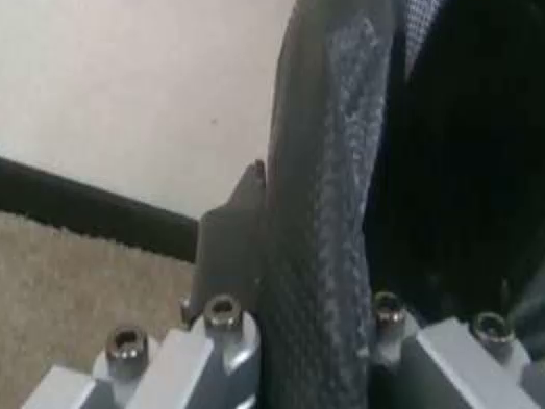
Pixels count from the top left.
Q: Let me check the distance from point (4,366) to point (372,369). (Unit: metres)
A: 0.478 m
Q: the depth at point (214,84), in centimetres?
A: 51.9 cm
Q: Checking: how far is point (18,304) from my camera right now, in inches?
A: 20.3 in
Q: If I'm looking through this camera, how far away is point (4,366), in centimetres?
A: 48.0 cm
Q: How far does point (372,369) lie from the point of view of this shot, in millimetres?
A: 101 mm
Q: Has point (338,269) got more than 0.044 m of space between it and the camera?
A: Yep
